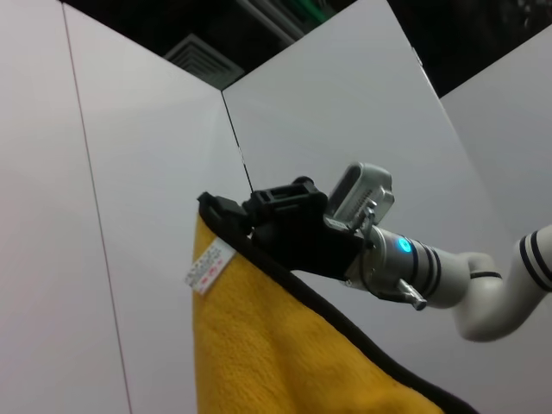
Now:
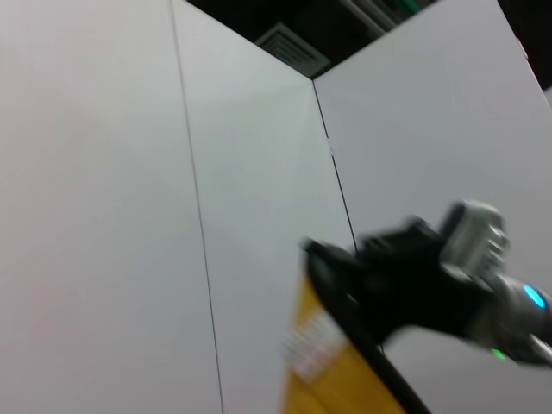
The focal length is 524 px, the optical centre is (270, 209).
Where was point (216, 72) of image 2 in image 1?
[116, 84]
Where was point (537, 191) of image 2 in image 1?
[434, 192]
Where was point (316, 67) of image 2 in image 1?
[231, 77]
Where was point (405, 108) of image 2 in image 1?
[311, 116]
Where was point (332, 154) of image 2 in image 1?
[244, 163]
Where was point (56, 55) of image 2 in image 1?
out of view
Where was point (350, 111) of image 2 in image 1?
[259, 121]
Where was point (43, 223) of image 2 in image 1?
out of view
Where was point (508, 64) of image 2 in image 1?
[402, 71]
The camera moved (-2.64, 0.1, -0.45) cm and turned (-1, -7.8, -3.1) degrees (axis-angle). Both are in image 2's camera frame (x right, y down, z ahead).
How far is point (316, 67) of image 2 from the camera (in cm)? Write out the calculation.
In image 1: (231, 77)
Lens distortion: small
Corrected for the turn = (231, 77) rotated by (1, 7.8, 3.1) degrees = (310, 67)
Parallax in x = 310 - 316 = -6 px, too small to triangulate
Estimated depth ≈ 274.6 cm
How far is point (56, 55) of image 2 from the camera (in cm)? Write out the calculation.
In image 1: out of view, so can't triangulate
Estimated depth ≈ 60.4 cm
